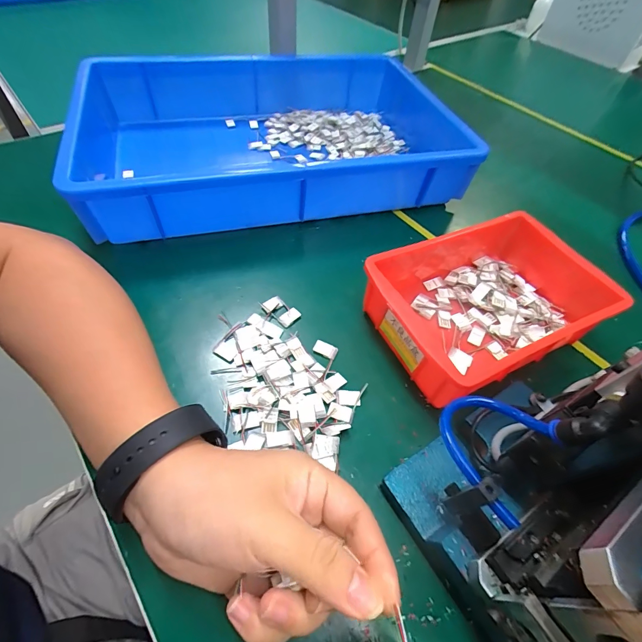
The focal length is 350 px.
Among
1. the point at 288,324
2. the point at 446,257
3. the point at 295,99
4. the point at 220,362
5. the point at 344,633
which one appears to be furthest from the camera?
the point at 295,99

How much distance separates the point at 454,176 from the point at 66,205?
17.88 inches

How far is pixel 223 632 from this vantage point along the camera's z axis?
0.644ft

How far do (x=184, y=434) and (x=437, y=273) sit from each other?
27.9 cm

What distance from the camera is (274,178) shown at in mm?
325

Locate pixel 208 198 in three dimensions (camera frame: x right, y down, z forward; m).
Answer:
(-0.104, -0.114, 0.324)

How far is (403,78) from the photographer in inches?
20.23

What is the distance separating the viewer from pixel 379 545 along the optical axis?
0.179 m

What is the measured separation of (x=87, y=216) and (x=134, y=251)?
56 mm

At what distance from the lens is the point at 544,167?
0.475 m

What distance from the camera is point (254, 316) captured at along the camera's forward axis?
318 millimetres

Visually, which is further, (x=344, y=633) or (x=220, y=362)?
(x=220, y=362)

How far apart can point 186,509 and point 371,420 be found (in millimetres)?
150

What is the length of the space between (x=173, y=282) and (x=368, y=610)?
29.2 centimetres

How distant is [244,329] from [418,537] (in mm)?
203

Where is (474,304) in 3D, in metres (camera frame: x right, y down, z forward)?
(0.149, -0.016, 0.338)

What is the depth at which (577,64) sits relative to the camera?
779 millimetres

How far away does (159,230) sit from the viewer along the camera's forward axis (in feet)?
1.133

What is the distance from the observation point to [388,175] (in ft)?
1.191

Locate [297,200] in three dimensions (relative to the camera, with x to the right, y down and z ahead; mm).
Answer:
(-24, -125, 363)

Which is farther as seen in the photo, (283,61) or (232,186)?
(283,61)

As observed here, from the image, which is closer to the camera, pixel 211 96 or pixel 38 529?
pixel 38 529

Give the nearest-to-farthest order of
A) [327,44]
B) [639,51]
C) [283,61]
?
[283,61] < [327,44] < [639,51]
